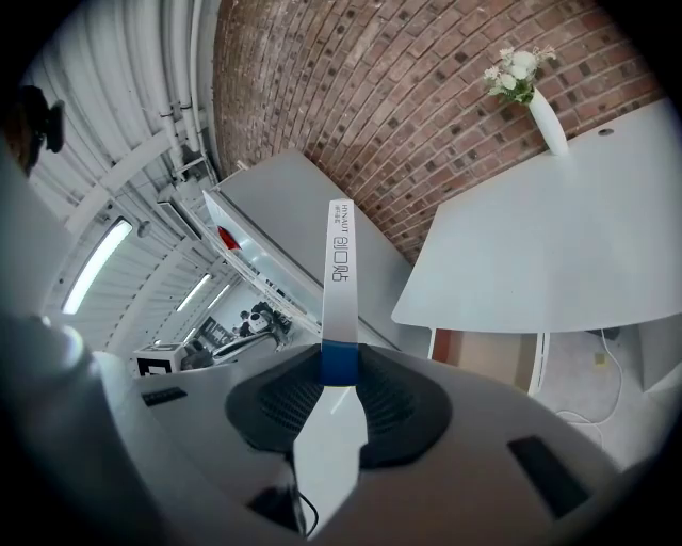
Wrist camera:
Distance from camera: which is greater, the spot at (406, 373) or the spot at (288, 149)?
spot at (288, 149)
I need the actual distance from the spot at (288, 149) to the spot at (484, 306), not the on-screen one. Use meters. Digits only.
1.048
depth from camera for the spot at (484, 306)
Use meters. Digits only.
0.239
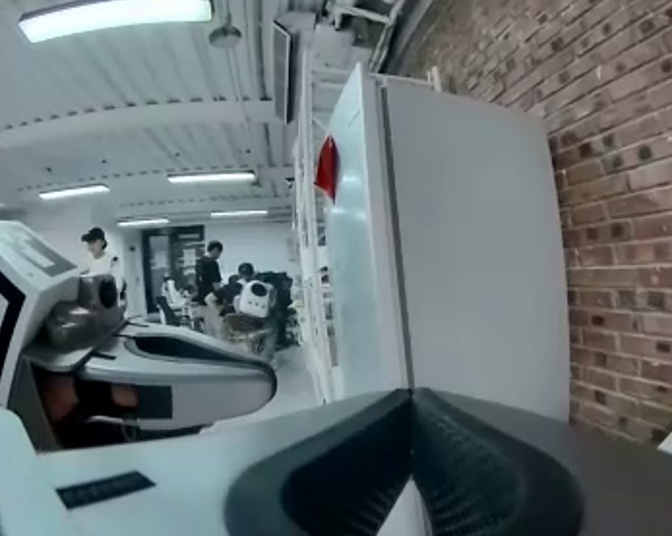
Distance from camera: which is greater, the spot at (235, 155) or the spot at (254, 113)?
spot at (235, 155)
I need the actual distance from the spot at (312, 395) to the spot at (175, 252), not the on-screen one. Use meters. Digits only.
3.441
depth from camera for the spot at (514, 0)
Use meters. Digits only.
0.701
